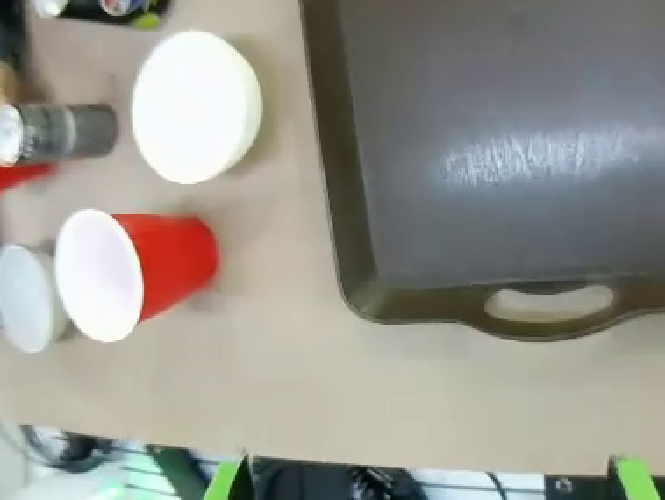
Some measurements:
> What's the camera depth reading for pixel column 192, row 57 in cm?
about 45.7 centimetres
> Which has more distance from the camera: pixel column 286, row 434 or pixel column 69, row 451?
pixel column 69, row 451
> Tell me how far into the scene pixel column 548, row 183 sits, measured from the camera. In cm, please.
about 38.4 centimetres
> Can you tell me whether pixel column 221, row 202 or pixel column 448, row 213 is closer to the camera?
pixel column 448, row 213
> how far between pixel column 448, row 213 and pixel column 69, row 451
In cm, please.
about 72.3 centimetres
